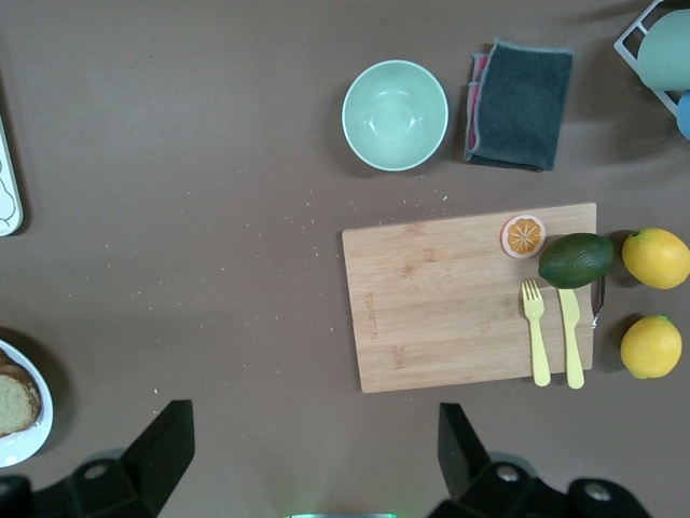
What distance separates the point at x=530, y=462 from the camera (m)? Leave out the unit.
0.640
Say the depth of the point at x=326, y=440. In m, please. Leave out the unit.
0.638
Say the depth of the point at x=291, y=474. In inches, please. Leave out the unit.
25.8
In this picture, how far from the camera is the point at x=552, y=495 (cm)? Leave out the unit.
10.3
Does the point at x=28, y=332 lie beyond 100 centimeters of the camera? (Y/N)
N.
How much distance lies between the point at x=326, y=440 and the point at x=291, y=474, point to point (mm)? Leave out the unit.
83
